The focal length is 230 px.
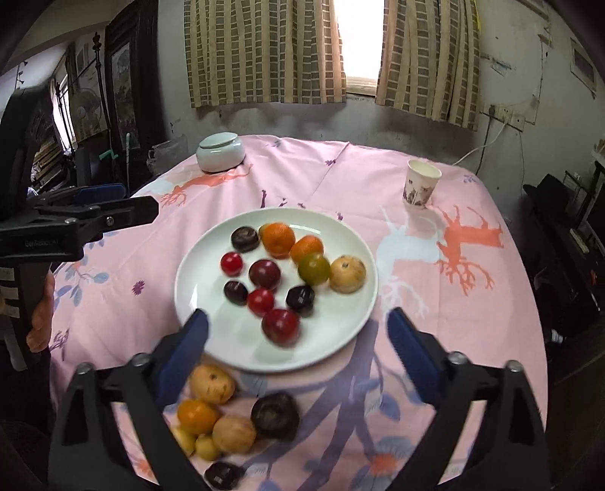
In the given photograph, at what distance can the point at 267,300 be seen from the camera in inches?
9.81

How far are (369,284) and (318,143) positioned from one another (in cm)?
54.5

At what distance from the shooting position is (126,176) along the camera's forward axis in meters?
1.427

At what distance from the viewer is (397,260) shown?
322mm

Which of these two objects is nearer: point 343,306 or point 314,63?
point 343,306

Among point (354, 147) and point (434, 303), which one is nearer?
point (434, 303)

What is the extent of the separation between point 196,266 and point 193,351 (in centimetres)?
23.8

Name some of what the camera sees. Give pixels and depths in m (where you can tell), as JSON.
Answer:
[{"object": "white plate", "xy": [340, 325], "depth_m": 0.244}, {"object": "paper cup", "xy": [422, 183], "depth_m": 0.376}, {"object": "lidded jar", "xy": [221, 151], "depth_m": 0.540}, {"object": "pink-clothed counter", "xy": [435, 332]}]

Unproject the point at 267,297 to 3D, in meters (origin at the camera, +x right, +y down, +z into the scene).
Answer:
(-0.035, 0.056, 0.251)

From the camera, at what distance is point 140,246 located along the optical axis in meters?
0.364

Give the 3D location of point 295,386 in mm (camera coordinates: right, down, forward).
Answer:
(-4, 142, 204)

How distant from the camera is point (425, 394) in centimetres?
6.5

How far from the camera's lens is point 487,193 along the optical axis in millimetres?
467

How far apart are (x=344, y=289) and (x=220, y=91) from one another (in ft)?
4.167

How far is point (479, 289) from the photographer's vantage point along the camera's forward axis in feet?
0.845

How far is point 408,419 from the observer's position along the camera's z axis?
0.542ft

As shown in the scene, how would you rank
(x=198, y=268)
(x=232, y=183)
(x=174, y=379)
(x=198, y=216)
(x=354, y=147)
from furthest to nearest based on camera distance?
1. (x=354, y=147)
2. (x=232, y=183)
3. (x=198, y=216)
4. (x=198, y=268)
5. (x=174, y=379)

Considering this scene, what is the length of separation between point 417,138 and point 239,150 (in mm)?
851
